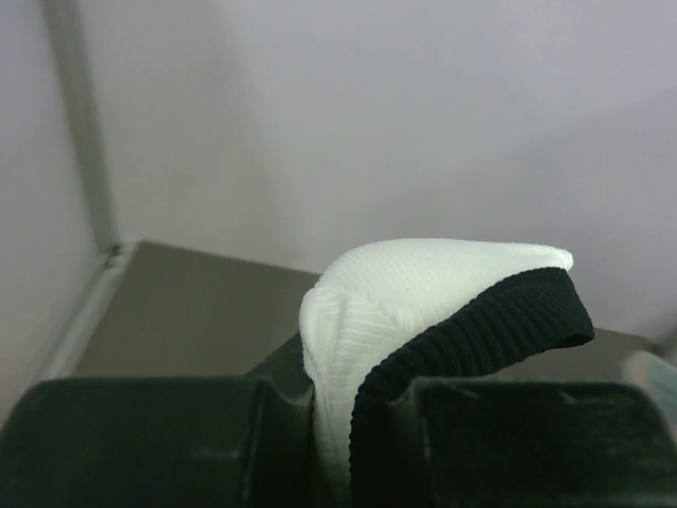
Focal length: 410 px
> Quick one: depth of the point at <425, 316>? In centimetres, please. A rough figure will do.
9 centimetres.
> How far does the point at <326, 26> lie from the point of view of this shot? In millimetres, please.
491 millimetres.
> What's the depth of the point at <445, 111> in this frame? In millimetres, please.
567 millimetres.
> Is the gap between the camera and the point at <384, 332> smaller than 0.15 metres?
Yes.
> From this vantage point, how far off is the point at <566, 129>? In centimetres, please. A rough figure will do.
58 centimetres.
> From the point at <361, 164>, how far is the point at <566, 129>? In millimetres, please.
297 millimetres.
